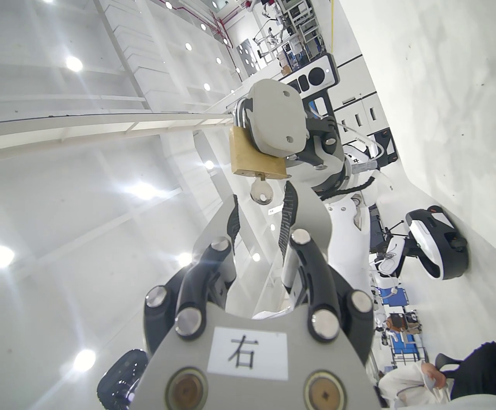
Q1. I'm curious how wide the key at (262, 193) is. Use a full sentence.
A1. For the key at (262, 193), the width is 17 millimeters.

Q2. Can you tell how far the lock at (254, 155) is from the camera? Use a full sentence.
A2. From the lens, the lock at (254, 155) is about 126 millimeters away.

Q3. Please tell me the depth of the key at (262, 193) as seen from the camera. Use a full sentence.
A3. The key at (262, 193) appears at a camera distance of 131 millimeters.

